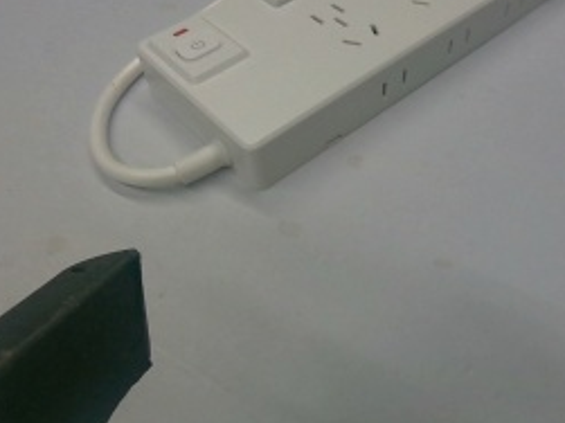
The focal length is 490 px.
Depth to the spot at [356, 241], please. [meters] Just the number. 0.179
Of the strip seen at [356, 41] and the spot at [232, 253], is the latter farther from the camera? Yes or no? no
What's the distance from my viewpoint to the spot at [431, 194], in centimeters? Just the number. 18.8
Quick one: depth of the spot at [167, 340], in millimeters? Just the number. 163
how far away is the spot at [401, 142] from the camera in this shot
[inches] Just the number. 8.1
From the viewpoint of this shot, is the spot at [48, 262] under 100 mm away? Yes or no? no
